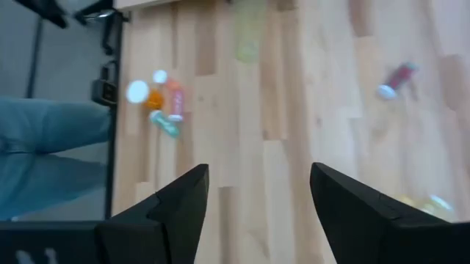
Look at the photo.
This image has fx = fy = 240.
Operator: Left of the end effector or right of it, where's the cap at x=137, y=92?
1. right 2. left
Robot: 2.
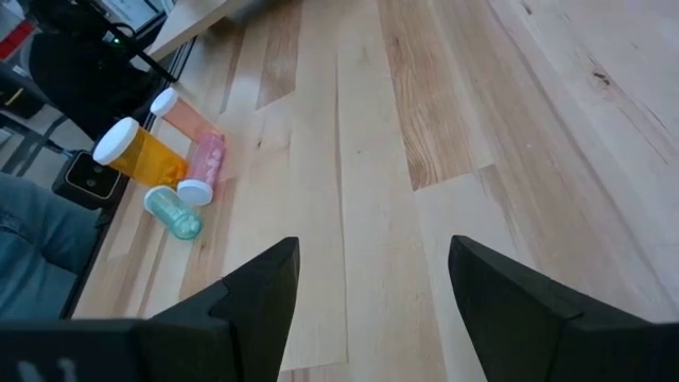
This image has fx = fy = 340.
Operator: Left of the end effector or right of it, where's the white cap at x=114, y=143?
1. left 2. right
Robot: 1.
